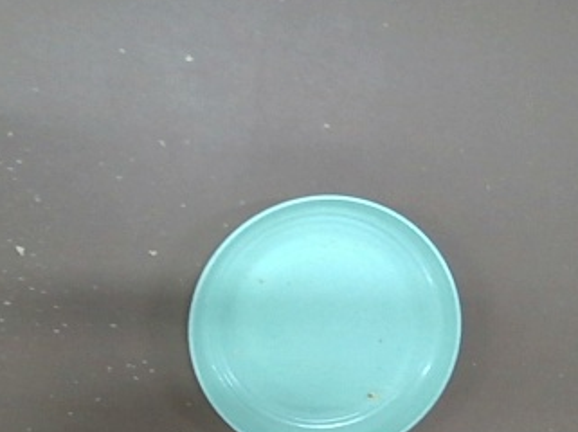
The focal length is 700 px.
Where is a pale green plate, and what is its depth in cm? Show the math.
Pixel: (326, 326)
Edge pixels: (188, 327), (461, 327)
Apparent size = 461 - 188 = 273 px
True size ~ 20.0 cm
Distance from the camera = focal length * true size / apparent size = 700 * 20.0 / 273 = 51.3 cm
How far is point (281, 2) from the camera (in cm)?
48.9
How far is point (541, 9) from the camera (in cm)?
49.2
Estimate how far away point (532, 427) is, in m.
0.547
